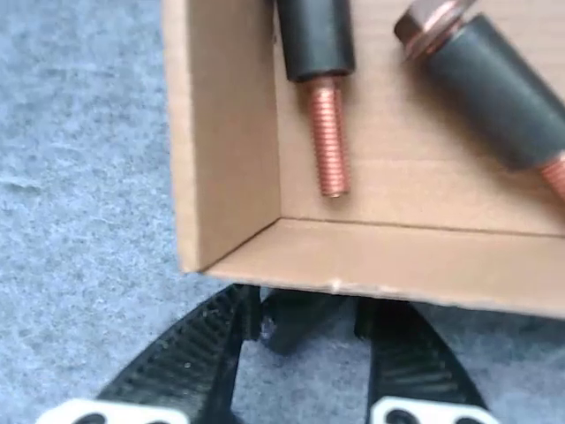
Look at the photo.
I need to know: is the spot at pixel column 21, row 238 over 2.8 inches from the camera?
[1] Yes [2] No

[1] Yes

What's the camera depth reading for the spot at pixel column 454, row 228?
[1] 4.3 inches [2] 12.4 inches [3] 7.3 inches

[1] 4.3 inches

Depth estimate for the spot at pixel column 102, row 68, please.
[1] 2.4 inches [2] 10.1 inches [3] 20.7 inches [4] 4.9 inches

[4] 4.9 inches

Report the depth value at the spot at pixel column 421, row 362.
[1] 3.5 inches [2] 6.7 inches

[1] 3.5 inches

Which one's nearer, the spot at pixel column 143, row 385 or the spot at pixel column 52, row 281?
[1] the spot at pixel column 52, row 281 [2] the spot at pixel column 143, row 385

[2] the spot at pixel column 143, row 385

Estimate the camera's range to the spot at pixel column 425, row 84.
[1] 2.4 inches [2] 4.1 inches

[2] 4.1 inches

